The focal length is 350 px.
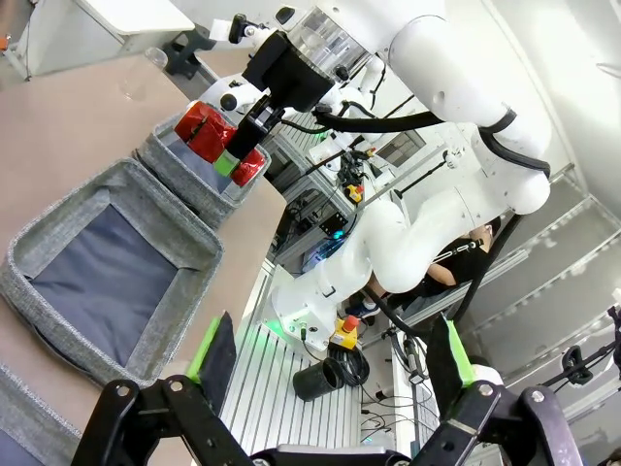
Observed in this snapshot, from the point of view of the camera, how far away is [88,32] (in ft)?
2.662

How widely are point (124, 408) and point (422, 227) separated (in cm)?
69.3

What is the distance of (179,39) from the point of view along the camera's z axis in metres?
2.450

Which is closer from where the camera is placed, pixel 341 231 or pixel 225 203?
pixel 225 203

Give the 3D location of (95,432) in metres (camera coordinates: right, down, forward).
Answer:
(-0.061, 0.054, 0.074)

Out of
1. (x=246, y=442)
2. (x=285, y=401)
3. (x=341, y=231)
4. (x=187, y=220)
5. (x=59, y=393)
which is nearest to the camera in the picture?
(x=59, y=393)

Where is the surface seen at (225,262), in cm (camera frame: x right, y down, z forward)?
(-16.9, 4.6, 65.3)

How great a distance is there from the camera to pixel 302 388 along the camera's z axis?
0.798 metres

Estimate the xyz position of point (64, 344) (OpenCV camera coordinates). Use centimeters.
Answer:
(-26.6, 11.2, 29.6)

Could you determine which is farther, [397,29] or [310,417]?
[310,417]

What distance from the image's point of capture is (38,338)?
301 millimetres

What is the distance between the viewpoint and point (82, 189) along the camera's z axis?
15.26 inches

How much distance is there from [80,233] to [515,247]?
3665 mm

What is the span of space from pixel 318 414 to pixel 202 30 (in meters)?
2.837

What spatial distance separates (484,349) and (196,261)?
2934 mm

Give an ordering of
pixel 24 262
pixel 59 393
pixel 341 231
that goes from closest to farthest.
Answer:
pixel 59 393 → pixel 24 262 → pixel 341 231

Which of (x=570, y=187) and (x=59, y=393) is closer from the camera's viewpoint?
(x=59, y=393)

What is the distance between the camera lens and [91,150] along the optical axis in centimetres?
51.0

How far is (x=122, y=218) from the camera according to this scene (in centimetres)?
49.5

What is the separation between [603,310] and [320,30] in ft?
9.776

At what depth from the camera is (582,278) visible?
2.411 metres

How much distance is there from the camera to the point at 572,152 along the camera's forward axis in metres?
3.127

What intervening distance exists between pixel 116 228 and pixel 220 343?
17.36 inches
